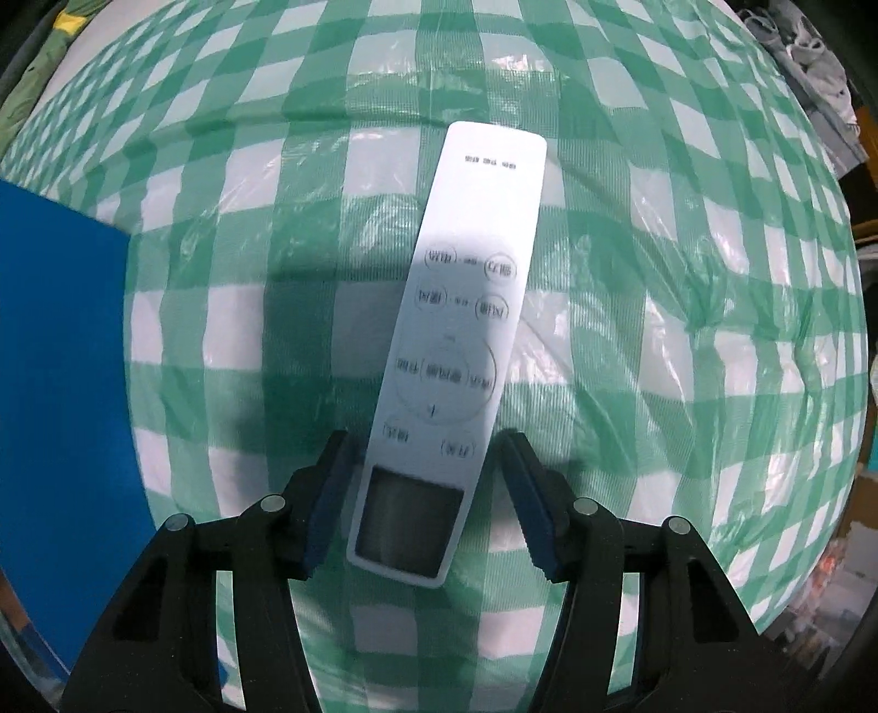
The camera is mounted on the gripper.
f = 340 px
Distance from the white remote at (455, 351) to the green checked cloth at (685, 328), in inches?
3.2
will need to grip the white remote at (455, 351), how wide is it
I need it in inches.
1.4
Depth estimate for the green checked cloth at (685, 328), please. I need it in inches.
3.6
